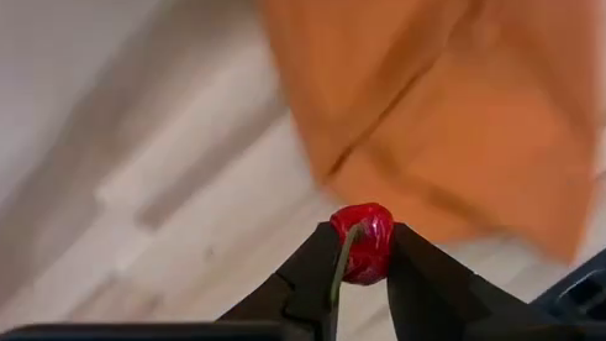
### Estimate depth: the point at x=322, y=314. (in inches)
About 2.4 inches.

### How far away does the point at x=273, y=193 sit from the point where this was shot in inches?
Close to 10.5 inches.

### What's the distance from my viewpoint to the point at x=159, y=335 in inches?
1.4 inches, roughly.

